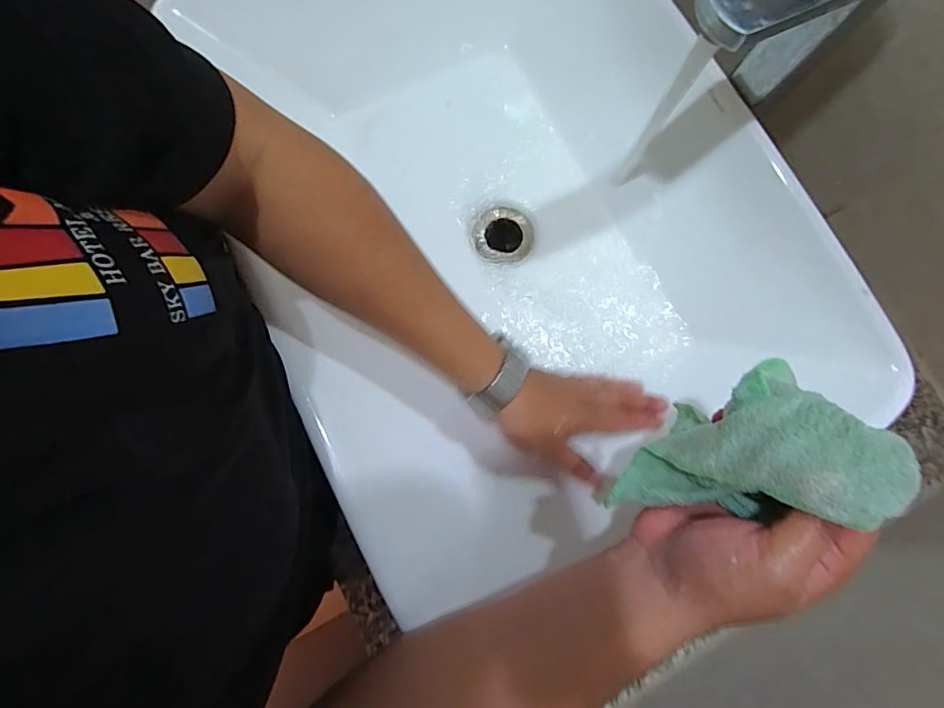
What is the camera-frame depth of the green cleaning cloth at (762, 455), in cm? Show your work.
Edge pixels: (622, 465), (920, 494)
True size parallel to the image plane ≈ 15.2 cm
Size in pixels = √((920 − 622)² + (494 − 465)²) = 299 px
Focal length ≈ 470 px
Depth = focal length × true size ÷ size in pixels = 470 × 15.2 ÷ 299 = 23.9 cm
